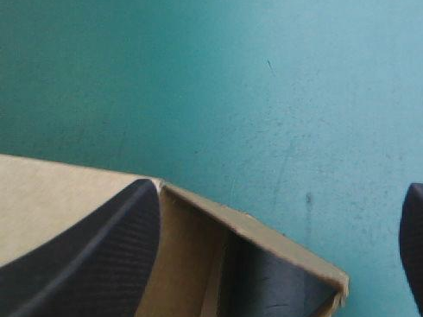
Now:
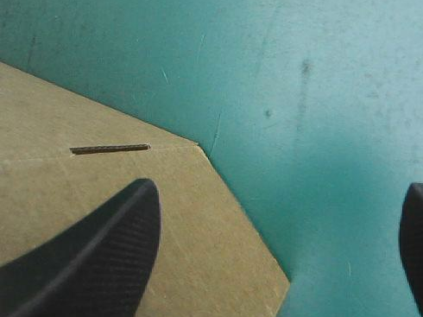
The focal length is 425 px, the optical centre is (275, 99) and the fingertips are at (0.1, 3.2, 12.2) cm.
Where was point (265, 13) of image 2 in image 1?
[278, 161]
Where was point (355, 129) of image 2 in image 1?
[348, 244]
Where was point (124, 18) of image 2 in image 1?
[178, 170]
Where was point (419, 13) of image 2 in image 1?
[383, 157]
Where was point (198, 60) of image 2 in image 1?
[232, 198]
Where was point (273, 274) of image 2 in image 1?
out of view
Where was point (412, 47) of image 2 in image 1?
[380, 181]
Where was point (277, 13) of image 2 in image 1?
[286, 161]
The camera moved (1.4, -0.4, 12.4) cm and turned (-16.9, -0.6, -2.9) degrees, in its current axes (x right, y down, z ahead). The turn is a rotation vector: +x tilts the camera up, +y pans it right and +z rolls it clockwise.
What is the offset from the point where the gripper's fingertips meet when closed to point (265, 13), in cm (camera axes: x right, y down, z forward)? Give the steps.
Match in image 1: (278, 161)
Lens distortion: small
Without the rotation = (278, 161) rotated by (16.9, 0.6, 2.9) degrees = (283, 35)
Disparity in y = 35 - 13 = 22 px
Pixels from centre = 35 - 99 = -64 px
Depth = (focal length * move down - pixels from centre * move ahead) / disparity = (425 * (-0.4) - (-64) * 12.4) / 22 = (-170 - (-793.6)) / 22 = 623.6 / 22 = 28.3 cm
Right of the camera = (x - centre x) * depth / focal length = (265 - 275) * 28.3 / 425 = -0.7 cm
Down from the camera = (y - centre y) * depth / focal length = (13 - 99) * 28.3 / 425 = -5.7 cm
Offset = (right, down, depth) - fingertips = (-0.7, -5.7, 28.3) - (0.1, 3.2, 12.2) = (-0.8, -8.9, 16.1) cm
Is that point where the fingertips would close? no
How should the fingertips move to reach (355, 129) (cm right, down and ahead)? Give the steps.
Match in image 1: (348, 244)
Lens distortion: small, but the parallax is too slight for a reliable depth
Depth ≈ 26.4 cm
Right of the camera = (x - centre x) * depth / focal length = (355 - 275) * 26.4 / 425 = 5.0 cm
Down from the camera = (y - centre y) * depth / focal length = (129 - 99) * 26.4 / 425 = 1.9 cm
Offset = (right, down, depth) - fingertips = (5.0, 1.9, 26.4) - (0.1, 3.2, 12.2) = (4.9, -1.3, 14.2) cm
Is that point where the fingertips would close? no
